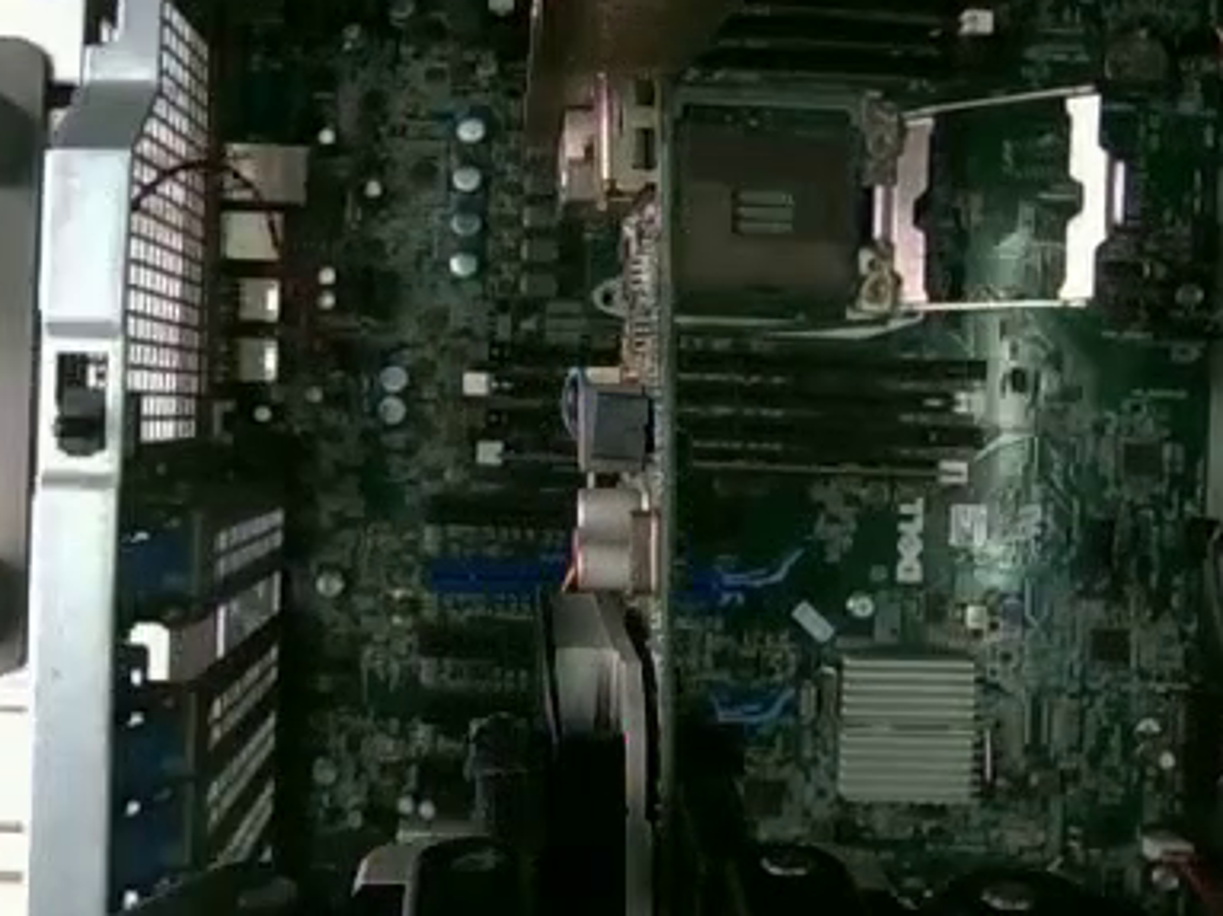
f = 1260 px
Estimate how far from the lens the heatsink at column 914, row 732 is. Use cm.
38
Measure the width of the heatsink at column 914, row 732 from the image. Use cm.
4
